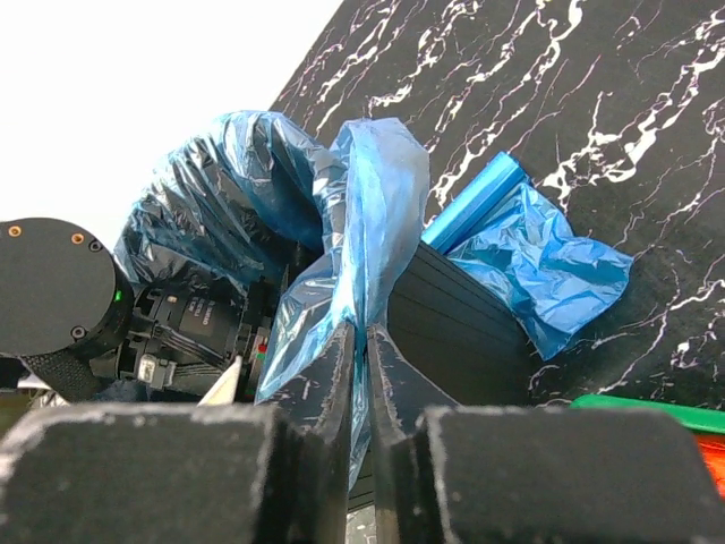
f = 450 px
Q: I want to know how far the spot at pixel x=424, y=382 is from the black trash bin at x=453, y=323.
A. 38cm
B. 20cm
A: B
Q: Tell me how far into the scene the spot at pixel x=424, y=382 sits, measured from the camera.
A. 16cm
B. 27cm
C. 9cm
D. 6cm
A: C
Q: From the camera, how far is the black trash bin at x=453, y=323?
A. 19cm
B. 29cm
A: B
Q: What's the depth to the spot at pixel x=577, y=124?
A. 41cm
B. 78cm
A: A
Q: Along the viewing direction, how far away is the spot at pixel x=147, y=315?
A. 23cm
B. 11cm
A: A
Q: I want to know how far the spot at pixel x=674, y=108 is from the camera.
A. 79cm
B. 173cm
C. 36cm
D. 381cm
A: C
Q: What's the depth to the spot at pixel x=333, y=101?
A. 30cm
B. 64cm
A: B
Q: Which is further into the scene, the spot at pixel x=415, y=22 or the spot at pixel x=53, y=279?
A. the spot at pixel x=53, y=279
B. the spot at pixel x=415, y=22
A: B
